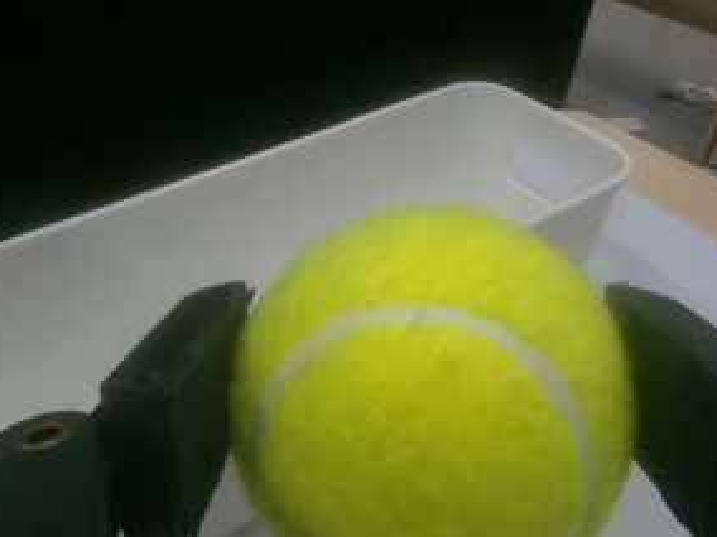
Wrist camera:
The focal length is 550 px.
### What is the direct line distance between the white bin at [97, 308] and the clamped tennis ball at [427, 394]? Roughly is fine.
0.2 metres

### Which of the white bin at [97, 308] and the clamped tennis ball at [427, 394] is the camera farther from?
the white bin

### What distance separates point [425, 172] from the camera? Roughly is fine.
0.3 metres

